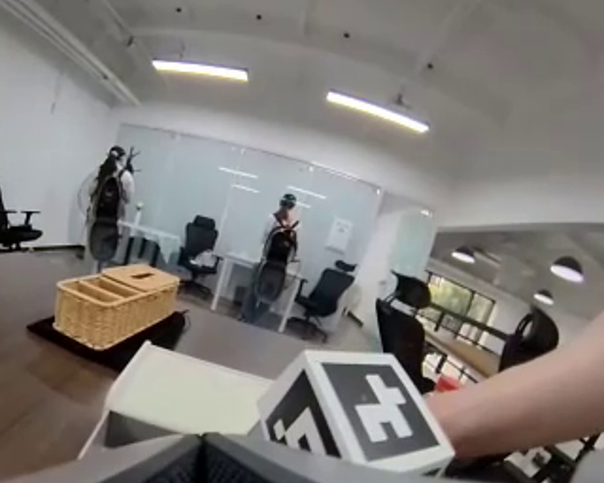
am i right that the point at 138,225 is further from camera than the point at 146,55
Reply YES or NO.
YES
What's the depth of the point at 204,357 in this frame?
0.50 m
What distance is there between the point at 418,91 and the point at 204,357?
4.30 m
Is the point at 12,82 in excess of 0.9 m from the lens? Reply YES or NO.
YES
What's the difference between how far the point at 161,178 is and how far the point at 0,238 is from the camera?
2.28 m
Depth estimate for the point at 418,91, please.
3.77 m
